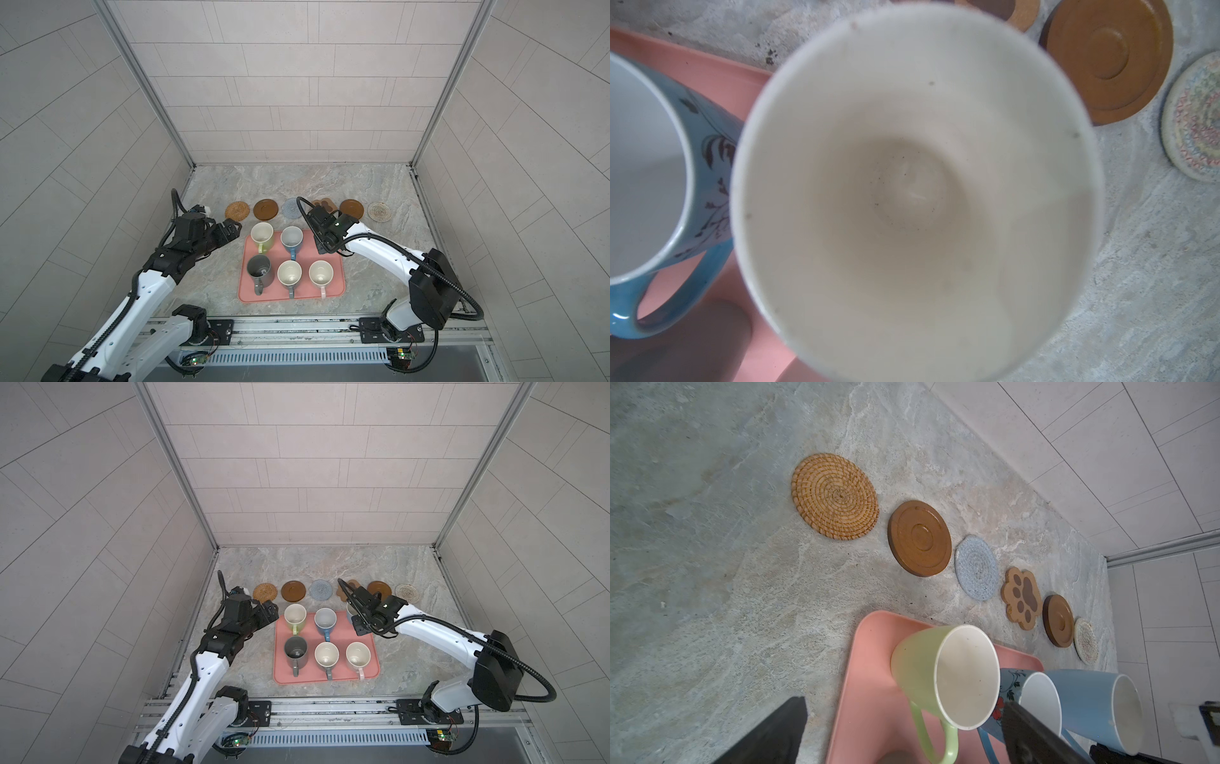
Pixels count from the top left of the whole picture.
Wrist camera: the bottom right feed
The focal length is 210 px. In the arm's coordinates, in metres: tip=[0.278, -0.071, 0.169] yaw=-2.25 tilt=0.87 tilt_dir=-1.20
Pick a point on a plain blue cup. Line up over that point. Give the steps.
Plain blue cup: at (1082, 699)
Where the gripper would land: (826, 672)
Gap right in the image ≈ 0.322 m
Gap up in the image ≈ -0.044 m
Image right, in the arm's axes = (cos(yaw), sin(yaw)) = (cos(-2.25), sin(-2.25)) = (-0.628, -0.778)
Image up, in the arm's axes = (-sin(yaw), cos(yaw)) = (0.778, -0.628)
Move = gap right × image right + gap up × image up = 0.322 × (-0.628, -0.778) + (-0.044) × (0.778, -0.628) = (-0.236, -0.223) m
Target = tip + move = (0.278, -0.071) + (-0.236, -0.223) = (0.042, -0.294) m
Distance to move = √((-0.236)² + (-0.223)²) = 0.325 m
Lined up already (within 0.02 m)? 0.325 ≥ 0.02, so no
